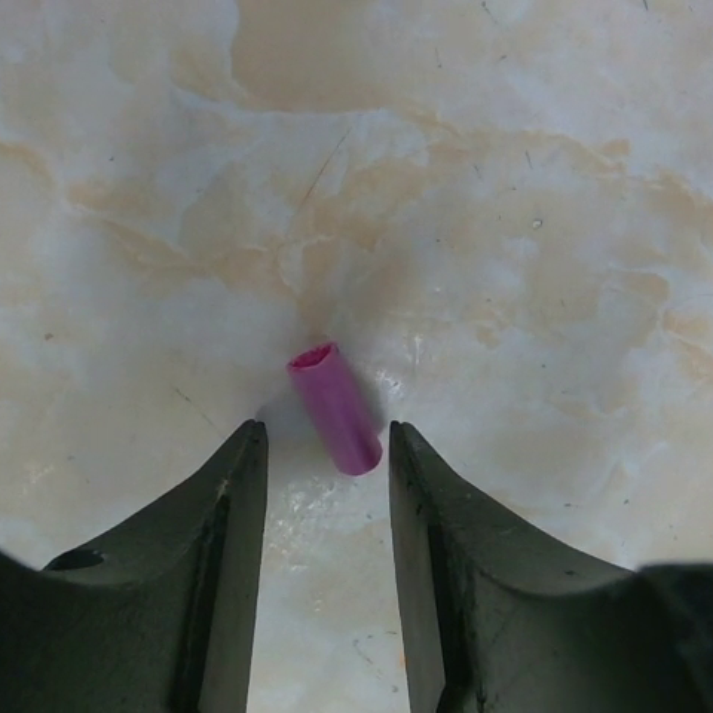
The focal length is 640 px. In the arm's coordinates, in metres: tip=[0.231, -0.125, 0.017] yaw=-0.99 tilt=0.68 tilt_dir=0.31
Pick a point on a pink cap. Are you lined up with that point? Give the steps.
Pink cap: at (323, 379)
Where the gripper would land if it went straight down: (326, 438)
Gap right in the image ≈ -0.001 m
Gap up in the image ≈ 0.015 m
Image right, in the arm's axes = (cos(yaw), sin(yaw)) = (cos(-0.99), sin(-0.99)) = (0.549, -0.836)
Image up, in the arm's axes = (-sin(yaw), cos(yaw)) = (0.836, 0.549)
Move = gap right × image right + gap up × image up = -0.001 × (0.549, -0.836) + 0.015 × (0.836, 0.549) = (0.012, 0.009) m
Target = tip + move = (0.231, -0.125) + (0.012, 0.009) = (0.243, -0.116) m
Distance to move = √(0.012² + 0.009²) = 0.015 m
Lined up (within 0.02 m)? 0.015 < 0.02, so yes
